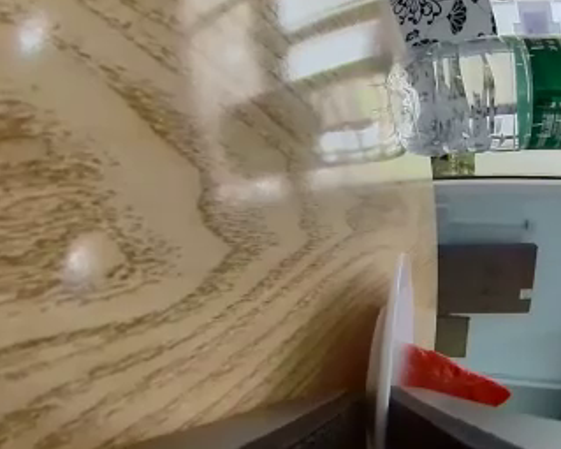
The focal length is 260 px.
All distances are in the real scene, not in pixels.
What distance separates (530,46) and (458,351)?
3.023 meters

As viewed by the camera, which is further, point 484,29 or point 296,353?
point 484,29

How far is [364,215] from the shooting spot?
0.432 ft

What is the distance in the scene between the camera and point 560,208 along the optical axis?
130.2cm

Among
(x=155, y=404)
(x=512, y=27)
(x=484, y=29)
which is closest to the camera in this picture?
(x=155, y=404)

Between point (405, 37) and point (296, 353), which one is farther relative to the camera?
point (405, 37)

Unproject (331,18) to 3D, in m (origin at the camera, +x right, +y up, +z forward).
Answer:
(0.017, 0.096, 0.109)

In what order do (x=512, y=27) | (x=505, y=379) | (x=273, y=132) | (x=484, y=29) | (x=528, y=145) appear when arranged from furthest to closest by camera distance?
1. (x=505, y=379)
2. (x=512, y=27)
3. (x=484, y=29)
4. (x=528, y=145)
5. (x=273, y=132)

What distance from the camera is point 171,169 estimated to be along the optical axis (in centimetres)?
5.8

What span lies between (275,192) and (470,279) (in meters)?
2.277

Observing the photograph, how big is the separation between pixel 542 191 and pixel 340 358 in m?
2.344

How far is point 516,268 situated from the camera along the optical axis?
148.1 centimetres

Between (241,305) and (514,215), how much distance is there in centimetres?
235.5

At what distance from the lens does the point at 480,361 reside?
77.80 inches

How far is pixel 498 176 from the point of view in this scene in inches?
69.06

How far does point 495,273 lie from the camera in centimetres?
159.3

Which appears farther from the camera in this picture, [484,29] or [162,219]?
[484,29]

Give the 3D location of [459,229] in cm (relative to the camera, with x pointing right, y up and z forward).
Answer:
(147.3, -1.2, 187.4)

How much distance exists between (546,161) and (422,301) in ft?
8.086

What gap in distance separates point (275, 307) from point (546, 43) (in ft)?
0.671

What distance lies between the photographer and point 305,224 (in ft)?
0.303

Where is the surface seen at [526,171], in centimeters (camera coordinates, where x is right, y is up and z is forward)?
(203.7, 54.4, 162.9)

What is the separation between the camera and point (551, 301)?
1413mm
